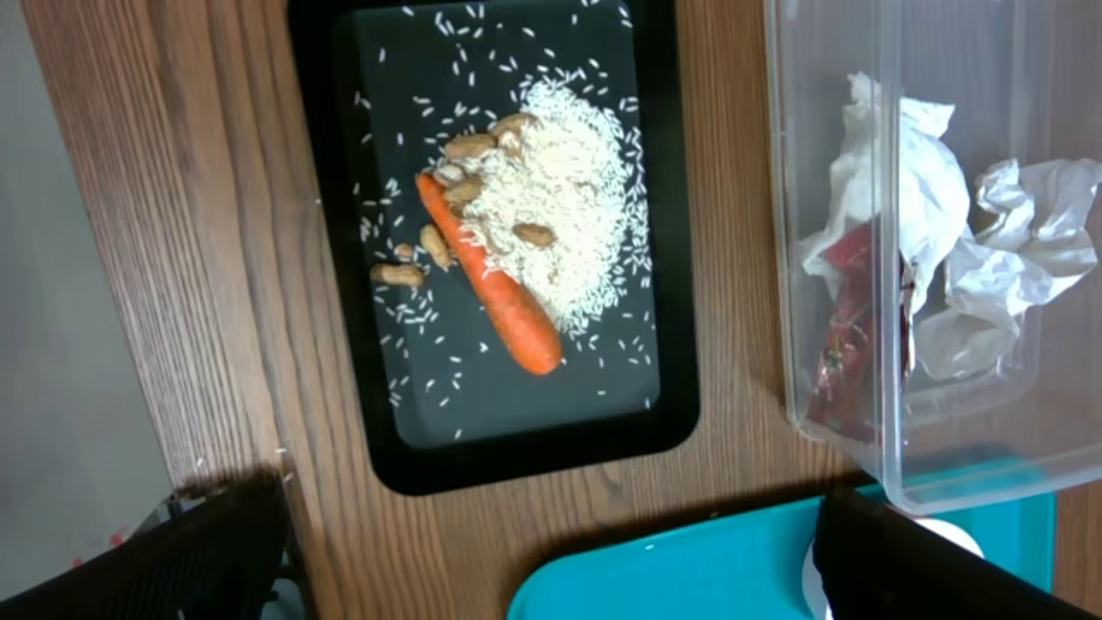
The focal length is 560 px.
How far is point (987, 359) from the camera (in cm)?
33.9
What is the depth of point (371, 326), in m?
0.316
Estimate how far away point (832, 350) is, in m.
0.336
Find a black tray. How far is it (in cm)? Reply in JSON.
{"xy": [522, 424], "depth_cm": 34.5}
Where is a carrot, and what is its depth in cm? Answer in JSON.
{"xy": [519, 317], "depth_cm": 30.8}
